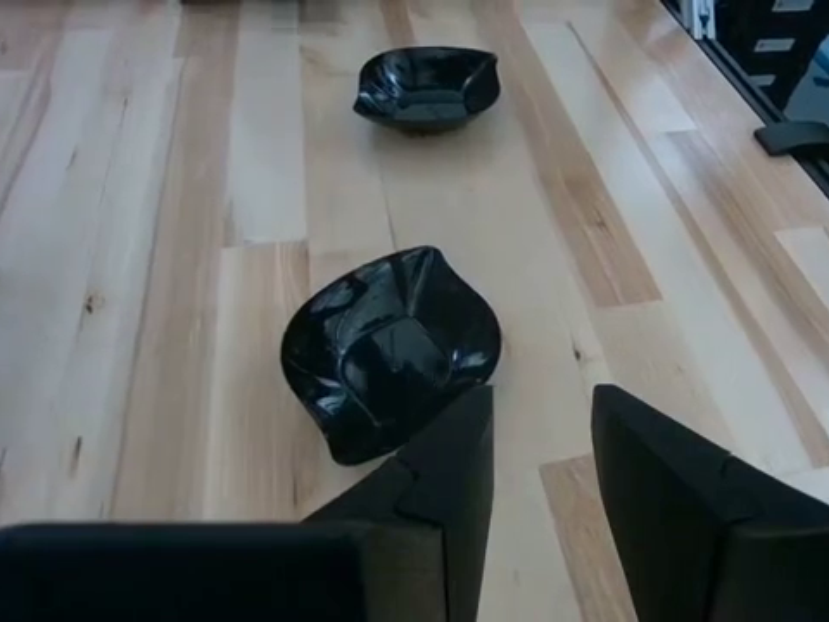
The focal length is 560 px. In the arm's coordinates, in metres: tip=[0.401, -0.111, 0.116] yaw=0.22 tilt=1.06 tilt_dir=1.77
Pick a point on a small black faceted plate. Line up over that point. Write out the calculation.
Small black faceted plate: pixel (391, 346)
Going straight down, the gripper lands at: (517, 588)
Error right in the picture ~ -0.052 m
Error up in the picture ~ 0.088 m
Picture right, in the arm's axes = (cos(yaw), sin(yaw)) = (cos(0.22), sin(0.22)) = (0.976, 0.218)
Picture up, in the arm's axes = (-sin(yaw), cos(yaw)) = (-0.218, 0.976)
Move = error right * picture right + error up * picture up = -0.052 * (0.976, 0.218) + 0.088 * (-0.218, 0.976) = (-0.070, 0.075) m
Target = tip + move = (0.401, -0.111) + (-0.070, 0.075) = (0.331, -0.036) m
Length of the move = sqrt((-0.070)**2 + 0.075**2) = 0.103 m
Lined up to begin with (within 0.02 m)? 0.103 >= 0.02, so no
